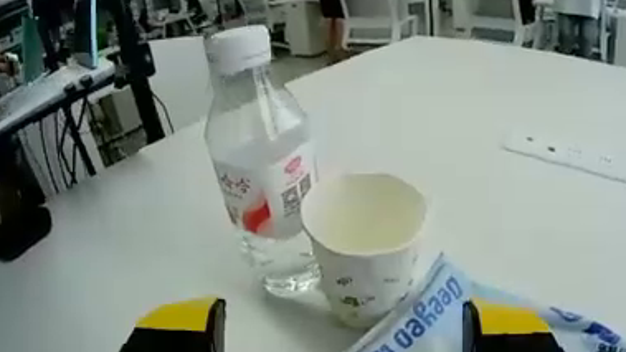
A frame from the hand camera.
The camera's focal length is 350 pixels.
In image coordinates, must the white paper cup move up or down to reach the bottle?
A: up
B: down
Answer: A: up
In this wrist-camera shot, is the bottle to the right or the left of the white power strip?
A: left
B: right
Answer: A: left
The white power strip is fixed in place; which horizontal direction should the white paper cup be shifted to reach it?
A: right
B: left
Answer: A: right
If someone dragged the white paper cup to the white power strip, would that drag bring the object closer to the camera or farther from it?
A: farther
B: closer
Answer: A: farther
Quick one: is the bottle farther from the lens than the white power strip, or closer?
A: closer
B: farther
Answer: A: closer
